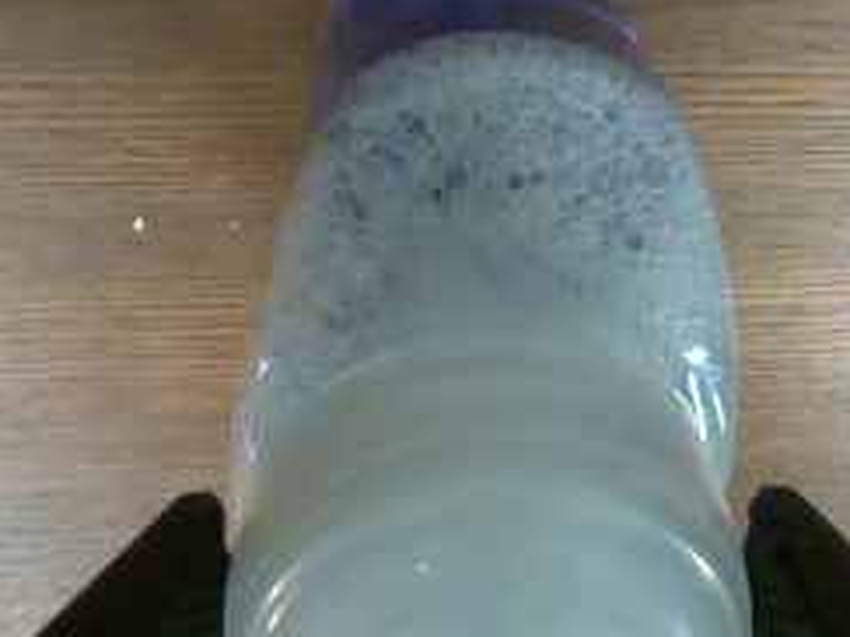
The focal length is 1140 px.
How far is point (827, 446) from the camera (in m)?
0.251
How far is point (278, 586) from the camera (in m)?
0.081
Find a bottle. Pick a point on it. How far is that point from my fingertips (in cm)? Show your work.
Where the fingertips would meet: pixel (488, 552), depth ≈ 9.5 cm
Bottle: pixel (484, 600), depth ≈ 7.7 cm
Ahead = object depth − fingertip depth = 7.7 − 9.5 = -1.8 cm
Right of the fingertips ≈ 0.0 cm
Down from the fingertips ≈ -0.3 cm
Total distance = √(ahead² + right² + down²) = √((-1.8)² + 0.0² + (-0.3)²) = 1.8 cm
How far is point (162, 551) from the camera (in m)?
0.081
